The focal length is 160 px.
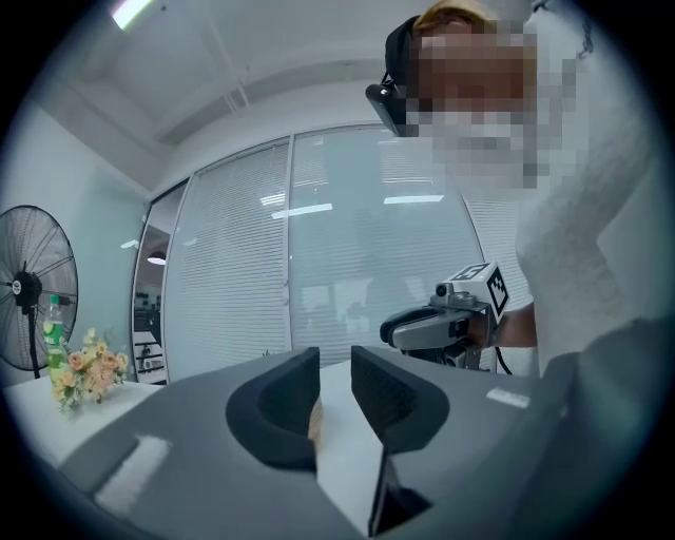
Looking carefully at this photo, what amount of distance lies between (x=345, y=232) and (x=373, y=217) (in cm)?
17.6

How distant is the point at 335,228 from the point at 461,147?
4.230 ft

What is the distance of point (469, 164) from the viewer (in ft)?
2.819

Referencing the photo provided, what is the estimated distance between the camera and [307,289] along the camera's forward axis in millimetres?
774

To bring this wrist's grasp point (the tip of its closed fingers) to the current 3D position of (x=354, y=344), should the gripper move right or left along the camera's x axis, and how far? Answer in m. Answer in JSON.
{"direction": "right", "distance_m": 0.072}

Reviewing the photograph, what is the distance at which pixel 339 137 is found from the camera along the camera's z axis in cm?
100.8

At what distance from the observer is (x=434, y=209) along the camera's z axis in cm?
80.1

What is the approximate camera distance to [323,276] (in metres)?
0.780

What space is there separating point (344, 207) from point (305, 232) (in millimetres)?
260

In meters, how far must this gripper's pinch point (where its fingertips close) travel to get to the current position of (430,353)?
0.194

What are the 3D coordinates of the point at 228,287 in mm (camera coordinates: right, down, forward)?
(-644, 105, 827)

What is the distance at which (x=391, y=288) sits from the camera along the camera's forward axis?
2.411 ft

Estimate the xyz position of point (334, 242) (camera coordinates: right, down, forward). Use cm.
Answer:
(-1.5, -14.3, 81.4)

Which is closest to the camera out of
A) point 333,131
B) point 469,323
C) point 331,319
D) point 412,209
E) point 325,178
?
point 469,323

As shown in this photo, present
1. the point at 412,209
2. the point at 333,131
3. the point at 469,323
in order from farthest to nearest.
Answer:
1. the point at 333,131
2. the point at 412,209
3. the point at 469,323

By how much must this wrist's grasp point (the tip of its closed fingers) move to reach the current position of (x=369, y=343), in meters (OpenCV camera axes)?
(0.140, 0.289, 0.580)

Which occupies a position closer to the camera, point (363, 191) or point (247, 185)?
point (363, 191)

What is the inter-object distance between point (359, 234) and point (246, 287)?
2.236ft

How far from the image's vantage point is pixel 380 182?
87.1 cm

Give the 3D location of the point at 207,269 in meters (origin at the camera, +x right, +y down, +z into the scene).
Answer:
(-0.856, -0.001, 0.873)

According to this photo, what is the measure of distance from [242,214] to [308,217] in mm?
484

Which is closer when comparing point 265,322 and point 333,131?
point 265,322

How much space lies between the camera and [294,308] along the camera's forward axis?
759 millimetres

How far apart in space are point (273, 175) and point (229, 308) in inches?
36.43

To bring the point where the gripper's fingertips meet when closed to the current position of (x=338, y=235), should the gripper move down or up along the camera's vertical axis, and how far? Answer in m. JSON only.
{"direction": "up", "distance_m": 0.231}

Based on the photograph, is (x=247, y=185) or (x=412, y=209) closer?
(x=412, y=209)

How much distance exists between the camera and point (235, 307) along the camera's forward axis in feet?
2.603
